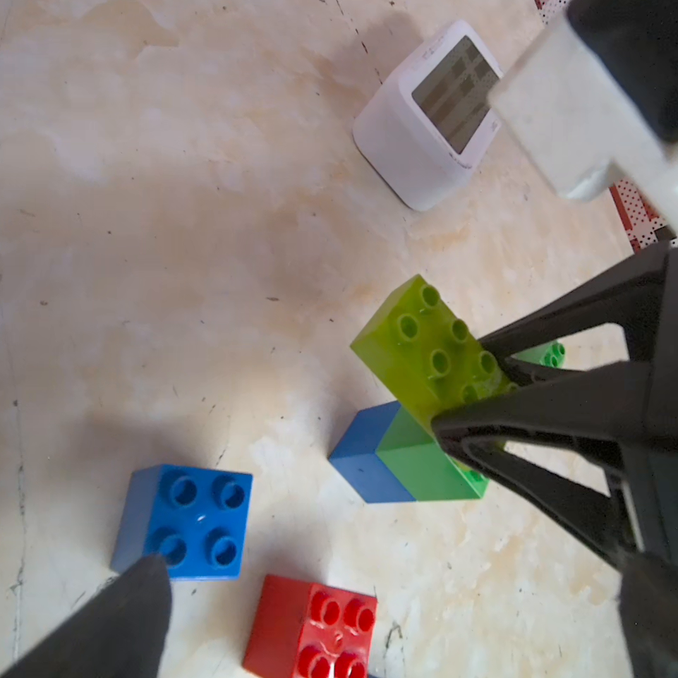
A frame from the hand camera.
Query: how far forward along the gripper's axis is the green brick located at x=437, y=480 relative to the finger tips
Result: That'd be 3.2 in.
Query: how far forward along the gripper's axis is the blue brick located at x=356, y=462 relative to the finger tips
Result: That'd be 4.2 in.
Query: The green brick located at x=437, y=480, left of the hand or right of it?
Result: I'd say right.
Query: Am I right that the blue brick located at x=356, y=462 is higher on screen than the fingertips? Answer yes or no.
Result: Yes.
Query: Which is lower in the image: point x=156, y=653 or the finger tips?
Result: In the image, point x=156, y=653 appears lower than the finger tips.
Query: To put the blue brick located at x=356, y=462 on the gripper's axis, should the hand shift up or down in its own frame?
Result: It's down.
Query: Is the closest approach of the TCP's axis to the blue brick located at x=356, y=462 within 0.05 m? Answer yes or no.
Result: No.
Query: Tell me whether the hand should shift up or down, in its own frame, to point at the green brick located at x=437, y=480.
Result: Move down.
